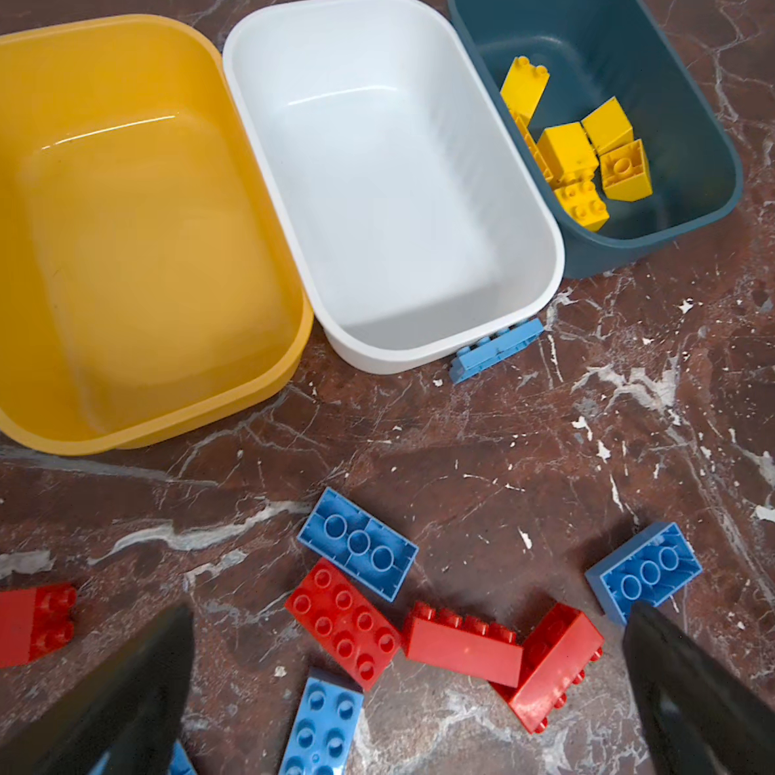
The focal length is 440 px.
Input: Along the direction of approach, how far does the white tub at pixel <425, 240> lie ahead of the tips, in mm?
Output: 282mm ahead.
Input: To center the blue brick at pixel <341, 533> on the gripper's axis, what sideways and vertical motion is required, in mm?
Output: The gripper should go 36mm left and 101mm down.
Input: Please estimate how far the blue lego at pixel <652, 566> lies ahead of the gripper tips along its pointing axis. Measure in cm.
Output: Close to 13.7cm.
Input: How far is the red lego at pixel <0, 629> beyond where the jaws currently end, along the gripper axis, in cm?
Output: Estimated 8.1cm.
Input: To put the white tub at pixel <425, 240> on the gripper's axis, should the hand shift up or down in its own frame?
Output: It's up in the gripper's frame.
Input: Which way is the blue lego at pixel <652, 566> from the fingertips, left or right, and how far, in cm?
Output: For the blue lego at pixel <652, 566>: 15.8cm right.
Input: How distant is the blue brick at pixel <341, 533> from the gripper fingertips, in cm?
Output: I'd put it at 16.9cm.
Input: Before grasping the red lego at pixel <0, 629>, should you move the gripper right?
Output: nope
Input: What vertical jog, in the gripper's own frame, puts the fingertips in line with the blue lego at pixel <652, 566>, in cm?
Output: It's 13.6cm down.
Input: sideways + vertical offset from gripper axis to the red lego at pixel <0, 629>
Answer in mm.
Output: The gripper should go 195mm left and 108mm down.
